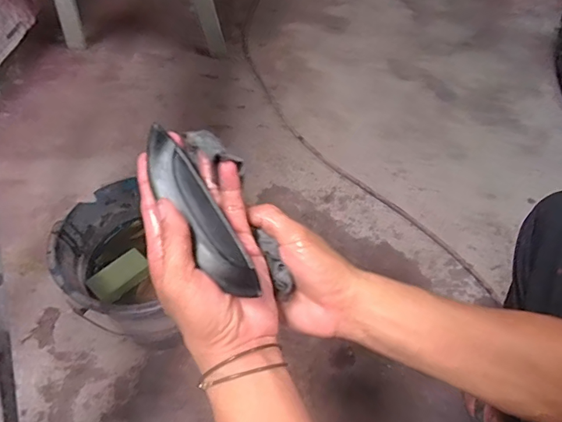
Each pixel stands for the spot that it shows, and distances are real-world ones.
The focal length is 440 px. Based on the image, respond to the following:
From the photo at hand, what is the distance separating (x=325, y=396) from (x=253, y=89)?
88.8 centimetres

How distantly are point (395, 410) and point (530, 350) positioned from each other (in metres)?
0.501

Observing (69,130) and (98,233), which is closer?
(98,233)

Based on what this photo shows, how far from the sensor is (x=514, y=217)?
1051 mm

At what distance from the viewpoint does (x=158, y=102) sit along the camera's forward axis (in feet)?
4.283

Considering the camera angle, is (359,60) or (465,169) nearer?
(465,169)

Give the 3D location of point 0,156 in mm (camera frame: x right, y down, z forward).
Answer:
(-677, -132, 1125)

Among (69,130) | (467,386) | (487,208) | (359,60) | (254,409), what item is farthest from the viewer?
(359,60)

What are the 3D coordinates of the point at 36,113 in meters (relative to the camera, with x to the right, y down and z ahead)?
(-0.663, -0.265, 1.259)

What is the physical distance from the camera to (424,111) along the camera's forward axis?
4.302 feet

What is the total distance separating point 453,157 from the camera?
1162 millimetres

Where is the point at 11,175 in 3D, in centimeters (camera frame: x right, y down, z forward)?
(-63.4, -8.5, 109.6)

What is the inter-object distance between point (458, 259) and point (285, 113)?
62.3cm

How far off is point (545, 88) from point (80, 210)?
1.405 m

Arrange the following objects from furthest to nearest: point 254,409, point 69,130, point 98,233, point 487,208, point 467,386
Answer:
point 69,130 > point 487,208 > point 98,233 > point 467,386 > point 254,409

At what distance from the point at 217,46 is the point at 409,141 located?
26.91 inches

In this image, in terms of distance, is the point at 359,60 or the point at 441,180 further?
the point at 359,60

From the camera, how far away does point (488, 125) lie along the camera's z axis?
4.173 ft

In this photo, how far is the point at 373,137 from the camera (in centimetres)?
123.2

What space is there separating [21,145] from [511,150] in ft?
4.290

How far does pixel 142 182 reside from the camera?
377mm

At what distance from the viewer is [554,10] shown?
1675 mm

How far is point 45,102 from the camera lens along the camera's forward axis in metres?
1.293
